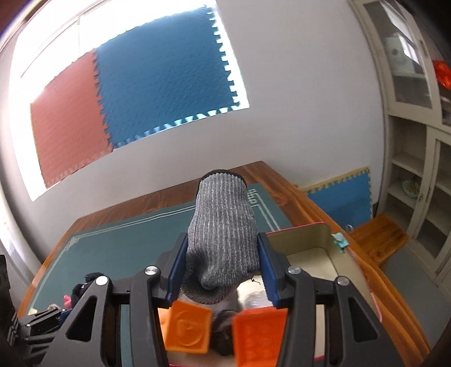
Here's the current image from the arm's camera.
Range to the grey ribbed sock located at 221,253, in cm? About 9.0cm.
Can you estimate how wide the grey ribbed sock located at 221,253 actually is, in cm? About 4.2cm.
